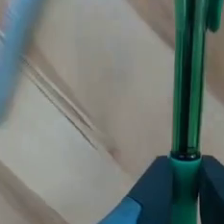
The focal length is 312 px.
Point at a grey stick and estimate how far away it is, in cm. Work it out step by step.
Position in the image: (18, 35)
Edge pixels: (4, 27), (31, 36)
Apparent size = √((31 - 4)² + (36 - 27)²) = 28 px
Actual size ≈ 1.1 cm
Depth = focal length × actual size / apparent size = 312 × 1.1 / 28 = 12.3 cm
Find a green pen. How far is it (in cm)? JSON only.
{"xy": [187, 59], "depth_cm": 8.8}
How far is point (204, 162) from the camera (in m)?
0.100
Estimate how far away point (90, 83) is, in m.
0.127
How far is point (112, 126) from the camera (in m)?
0.131
